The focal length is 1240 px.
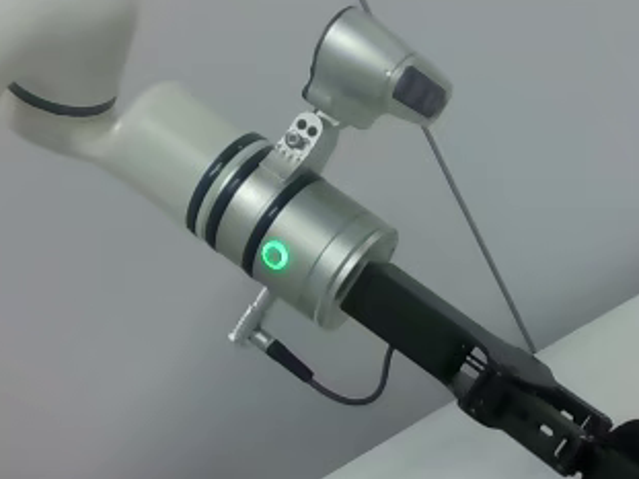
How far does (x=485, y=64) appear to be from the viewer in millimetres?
877

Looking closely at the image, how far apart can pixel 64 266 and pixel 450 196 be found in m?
0.274

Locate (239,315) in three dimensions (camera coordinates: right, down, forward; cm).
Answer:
(-5.6, 5.3, 86.3)

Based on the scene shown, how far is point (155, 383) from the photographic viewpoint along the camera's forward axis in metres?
0.858

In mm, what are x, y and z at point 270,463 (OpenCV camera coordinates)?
(-35, 159, 880)

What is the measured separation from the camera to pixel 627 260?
2.996 feet

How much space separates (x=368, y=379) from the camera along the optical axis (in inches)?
35.05

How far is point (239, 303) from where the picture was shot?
2.829ft

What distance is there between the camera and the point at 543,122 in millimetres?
890

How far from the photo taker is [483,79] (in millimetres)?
879

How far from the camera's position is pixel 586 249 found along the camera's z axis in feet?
2.977

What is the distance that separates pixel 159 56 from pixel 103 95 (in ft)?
0.753

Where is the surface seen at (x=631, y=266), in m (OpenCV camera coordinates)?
(0.230, 0.020, 0.914)

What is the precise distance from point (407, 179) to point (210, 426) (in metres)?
0.222

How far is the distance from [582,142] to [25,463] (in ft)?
1.477

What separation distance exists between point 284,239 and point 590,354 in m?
0.282

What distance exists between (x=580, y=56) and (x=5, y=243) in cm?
41.9

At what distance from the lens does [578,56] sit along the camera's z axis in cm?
88.7
